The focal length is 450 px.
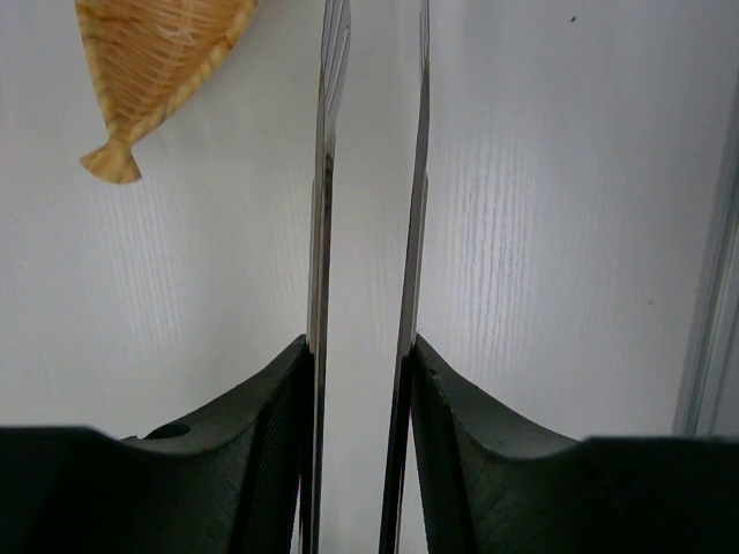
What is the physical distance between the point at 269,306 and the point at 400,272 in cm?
8.9

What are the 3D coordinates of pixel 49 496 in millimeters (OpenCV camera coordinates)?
(-23, 16, 32)

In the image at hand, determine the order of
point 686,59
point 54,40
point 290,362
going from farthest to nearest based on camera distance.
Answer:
1. point 54,40
2. point 686,59
3. point 290,362

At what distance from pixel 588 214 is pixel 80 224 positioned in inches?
12.57

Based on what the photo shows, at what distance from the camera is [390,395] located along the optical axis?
1.010 feet

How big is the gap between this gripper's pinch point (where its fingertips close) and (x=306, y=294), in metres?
0.149

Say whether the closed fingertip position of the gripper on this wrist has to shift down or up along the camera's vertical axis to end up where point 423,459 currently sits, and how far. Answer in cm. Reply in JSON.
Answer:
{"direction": "down", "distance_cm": 2.4}

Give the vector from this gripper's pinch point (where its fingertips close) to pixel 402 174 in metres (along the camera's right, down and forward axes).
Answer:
(0.023, -0.082, 0.114)

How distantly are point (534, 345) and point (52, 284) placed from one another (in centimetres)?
32.9

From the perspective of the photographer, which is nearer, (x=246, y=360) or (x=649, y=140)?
(x=649, y=140)

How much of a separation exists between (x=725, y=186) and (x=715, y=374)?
0.383ft

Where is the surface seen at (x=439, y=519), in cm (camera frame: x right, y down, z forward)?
(1.3, 4.6, 8.6)

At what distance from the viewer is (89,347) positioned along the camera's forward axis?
1.065 feet

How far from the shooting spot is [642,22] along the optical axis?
22.8 centimetres

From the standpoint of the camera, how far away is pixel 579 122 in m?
0.245

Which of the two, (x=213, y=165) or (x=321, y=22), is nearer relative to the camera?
(x=321, y=22)

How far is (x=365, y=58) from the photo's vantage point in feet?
0.812

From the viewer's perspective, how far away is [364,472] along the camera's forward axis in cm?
33.0

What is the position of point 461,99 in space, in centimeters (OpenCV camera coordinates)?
(5.1, -10.0, 24.8)

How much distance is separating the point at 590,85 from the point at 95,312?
344 millimetres

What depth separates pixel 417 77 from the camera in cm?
24.8

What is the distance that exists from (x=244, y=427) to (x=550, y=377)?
0.258m

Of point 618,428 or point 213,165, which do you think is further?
point 618,428

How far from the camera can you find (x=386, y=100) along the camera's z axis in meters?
0.253

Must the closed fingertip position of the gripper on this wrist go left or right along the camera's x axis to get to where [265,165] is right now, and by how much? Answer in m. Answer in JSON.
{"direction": "left", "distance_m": 0.059}

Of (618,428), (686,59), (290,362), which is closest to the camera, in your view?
(290,362)

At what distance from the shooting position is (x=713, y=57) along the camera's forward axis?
23.0 centimetres
